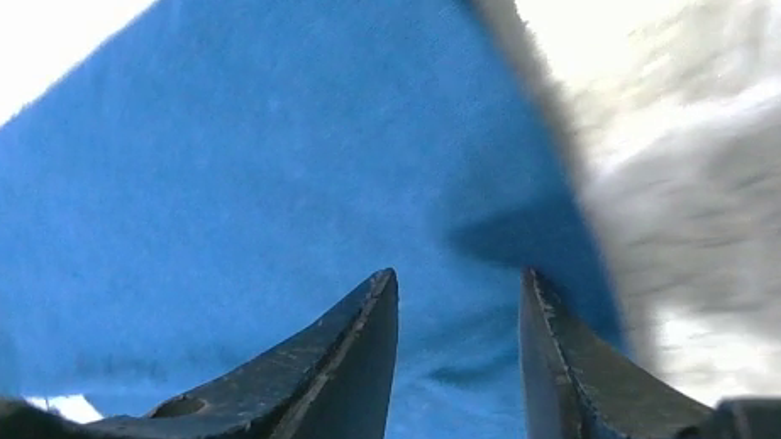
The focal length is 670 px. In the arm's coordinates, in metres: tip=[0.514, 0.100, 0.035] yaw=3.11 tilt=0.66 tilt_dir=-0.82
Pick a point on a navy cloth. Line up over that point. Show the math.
Navy cloth: at (309, 121)
Where the gripper would land: (489, 259)
Offset right in the image ~ -0.053 m
Offset up in the image ~ 0.027 m
Image right, in the arm's axes = (cos(yaw), sin(yaw)) = (cos(3.11), sin(3.11)) = (-1.000, 0.032)
Image up, in the arm's axes = (-sin(yaw), cos(yaw)) = (-0.032, -1.000)
Move = offset right * image right + offset up * image up = -0.053 * (-1.000, 0.032) + 0.027 * (-0.032, -1.000) = (0.052, -0.029) m
Target = tip + move = (0.514, 0.100) + (0.052, -0.029) = (0.566, 0.071) m
Distance to move = sqrt(0.052**2 + (-0.029)**2) = 0.060 m
Lined up before the move (within 0.02 m)? 0.060 >= 0.02, so no
